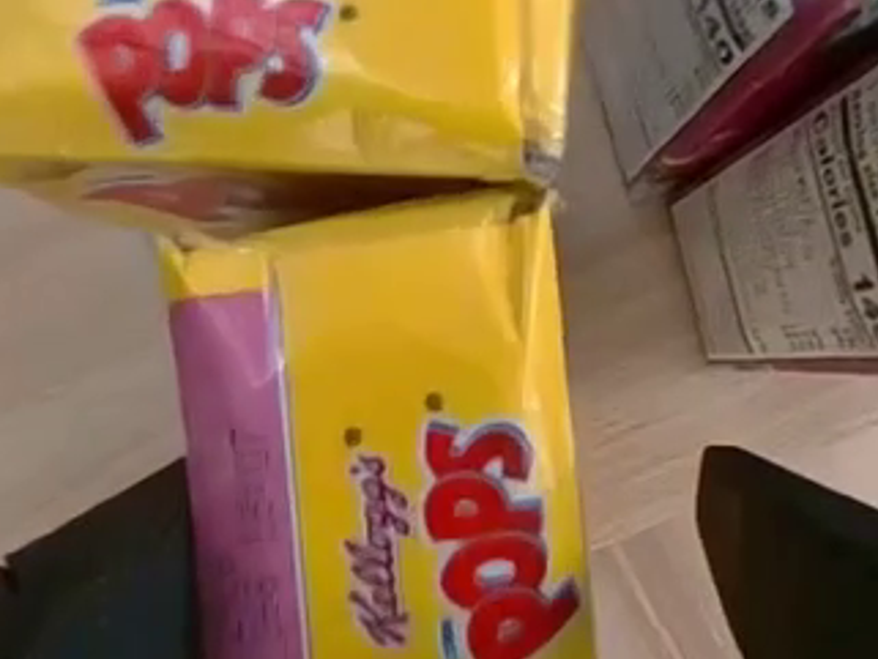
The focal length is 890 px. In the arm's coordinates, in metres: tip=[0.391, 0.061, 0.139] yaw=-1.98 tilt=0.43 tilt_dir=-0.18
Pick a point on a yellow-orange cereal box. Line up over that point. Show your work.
Yellow-orange cereal box: at (392, 575)
Spot straight below the gripper: (475, 486)
Error right in the image ≈ -0.007 m
Error up in the image ≈ -0.005 m
Image right, in the arm's axes = (cos(yaw), sin(yaw)) = (cos(-1.98), sin(-1.98)) = (-0.398, -0.917)
Image up, in the arm's axes = (-sin(yaw), cos(yaw)) = (0.917, -0.398)
Move = error right × image right + error up × image up = -0.007 × (-0.398, -0.917) + (-0.005) × (0.917, -0.398) = (-0.002, 0.008) m
Goal = tip + move = (0.391, 0.061) + (-0.002, 0.008) = (0.389, 0.069) m
Distance to move = √((-0.002)² + 0.008²) = 0.008 m
Lined up before moving (within 0.02 m)? 0.008 < 0.02, so yes
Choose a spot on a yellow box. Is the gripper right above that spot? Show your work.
Yellow box: at (242, 39)
Spot straight below the gripper: (475, 486)
Error right in the image ≈ -0.023 m
Error up in the image ≈ 0.047 m
Image right, in the arm's axes = (cos(yaw), sin(yaw)) = (cos(-1.98), sin(-1.98)) = (-0.398, -0.917)
Image up, in the arm's axes = (-sin(yaw), cos(yaw)) = (0.917, -0.398)
Move = error right × image right + error up × image up = -0.023 × (-0.398, -0.917) + 0.047 × (0.917, -0.398) = (0.052, 0.002) m
Goal = tip + move = (0.391, 0.061) + (0.052, 0.002) = (0.443, 0.063) m
Distance to move = √(0.052² + 0.002²) = 0.052 m
Lined up (within 0.02 m)? 0.052 ≥ 0.02, so no
